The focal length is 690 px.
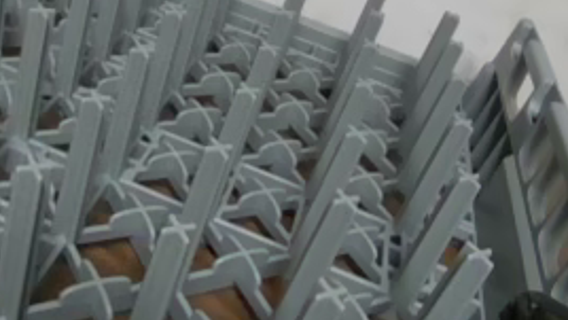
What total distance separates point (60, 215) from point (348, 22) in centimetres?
37.4

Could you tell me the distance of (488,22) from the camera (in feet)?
1.93

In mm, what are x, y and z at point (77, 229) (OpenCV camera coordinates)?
(-93, 32, 305)

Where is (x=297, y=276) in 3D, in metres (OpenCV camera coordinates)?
(0.004, 0.048, 0.296)

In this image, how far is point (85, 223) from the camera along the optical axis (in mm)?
323

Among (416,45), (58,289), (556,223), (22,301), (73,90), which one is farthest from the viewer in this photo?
(416,45)

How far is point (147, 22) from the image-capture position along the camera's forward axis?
0.52m

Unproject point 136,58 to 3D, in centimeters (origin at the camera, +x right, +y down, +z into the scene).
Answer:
(-7.1, -4.8, 32.0)

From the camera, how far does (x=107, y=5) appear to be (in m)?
0.46

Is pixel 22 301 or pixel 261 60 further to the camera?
pixel 261 60

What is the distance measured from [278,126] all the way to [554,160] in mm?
166

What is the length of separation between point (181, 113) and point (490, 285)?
192mm

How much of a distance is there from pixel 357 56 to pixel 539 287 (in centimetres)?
23.4

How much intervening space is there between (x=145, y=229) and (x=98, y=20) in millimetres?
191

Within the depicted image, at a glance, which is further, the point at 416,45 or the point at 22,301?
the point at 416,45

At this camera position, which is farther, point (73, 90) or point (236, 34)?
point (236, 34)

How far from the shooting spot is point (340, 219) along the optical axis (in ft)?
0.89

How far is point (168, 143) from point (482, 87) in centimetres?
24.5

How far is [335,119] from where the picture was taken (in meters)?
0.46

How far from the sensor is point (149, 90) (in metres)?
0.39

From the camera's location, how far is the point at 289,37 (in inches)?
20.84

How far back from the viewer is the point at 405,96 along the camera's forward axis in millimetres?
546

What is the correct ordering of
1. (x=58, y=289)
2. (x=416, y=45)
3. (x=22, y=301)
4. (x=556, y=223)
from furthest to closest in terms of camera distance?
1. (x=416, y=45)
2. (x=556, y=223)
3. (x=58, y=289)
4. (x=22, y=301)
